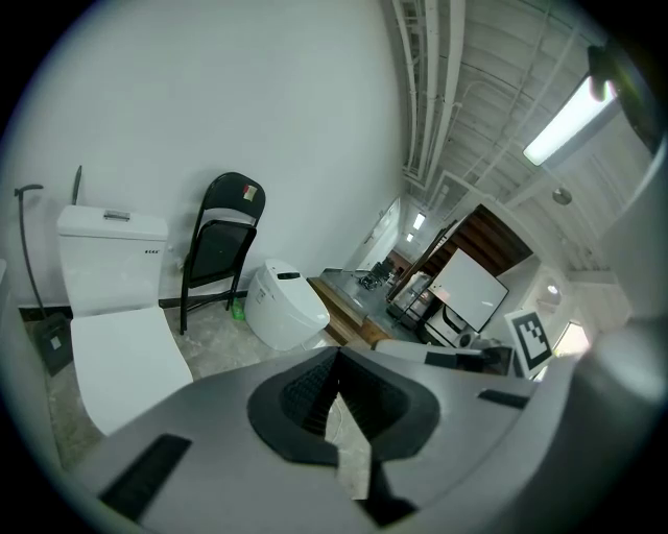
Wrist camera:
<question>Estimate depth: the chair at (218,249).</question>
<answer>80.0 cm.</answer>
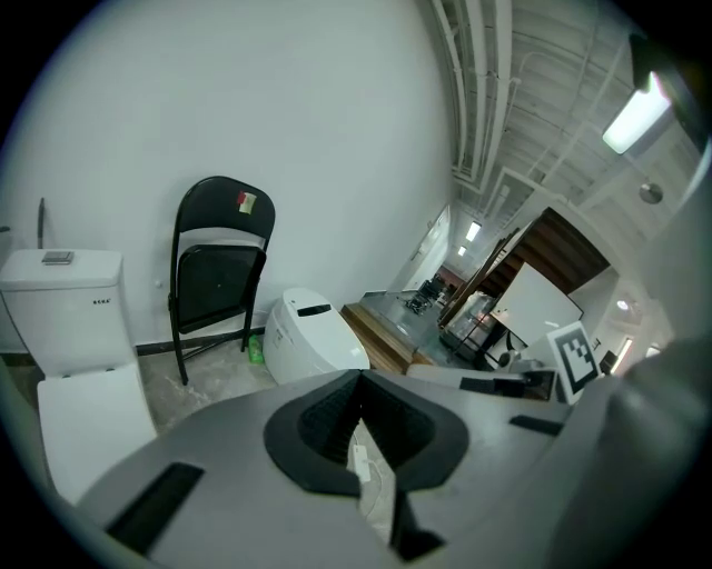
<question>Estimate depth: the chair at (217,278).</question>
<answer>61.6 cm.</answer>
